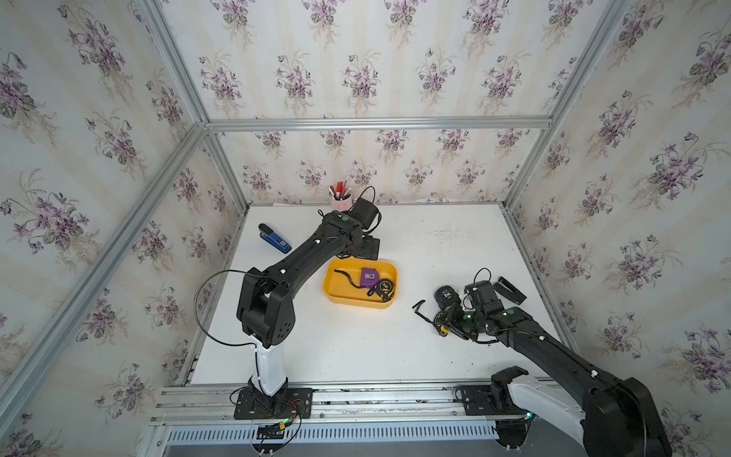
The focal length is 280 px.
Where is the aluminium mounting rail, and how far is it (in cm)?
(401, 414), 73.9 cm
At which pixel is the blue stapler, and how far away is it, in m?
(268, 235), 1.077 m
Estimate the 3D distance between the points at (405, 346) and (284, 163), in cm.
80.7
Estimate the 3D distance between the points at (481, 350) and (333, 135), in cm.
87.5
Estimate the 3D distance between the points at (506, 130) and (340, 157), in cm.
62.5
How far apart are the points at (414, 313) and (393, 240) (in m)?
0.303
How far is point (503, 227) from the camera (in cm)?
117.3
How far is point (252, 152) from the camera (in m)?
1.070
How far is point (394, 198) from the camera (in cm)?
125.8
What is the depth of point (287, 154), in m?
1.082
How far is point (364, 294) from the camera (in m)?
0.951
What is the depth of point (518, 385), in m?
0.623
